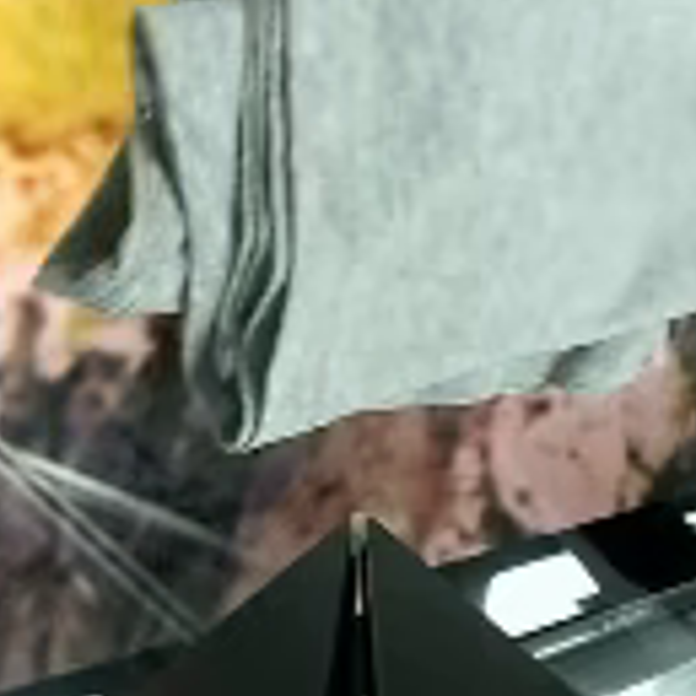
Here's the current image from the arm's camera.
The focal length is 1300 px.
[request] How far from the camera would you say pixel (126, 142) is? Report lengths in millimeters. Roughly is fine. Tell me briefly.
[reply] Along the camera's viewing axis, pixel (126, 142) is 288 mm out.
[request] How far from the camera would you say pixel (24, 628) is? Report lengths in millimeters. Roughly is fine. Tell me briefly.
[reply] Along the camera's viewing axis, pixel (24, 628) is 318 mm out.
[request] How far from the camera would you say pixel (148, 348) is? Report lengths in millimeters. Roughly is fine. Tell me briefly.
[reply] Along the camera's viewing axis, pixel (148, 348) is 313 mm out.
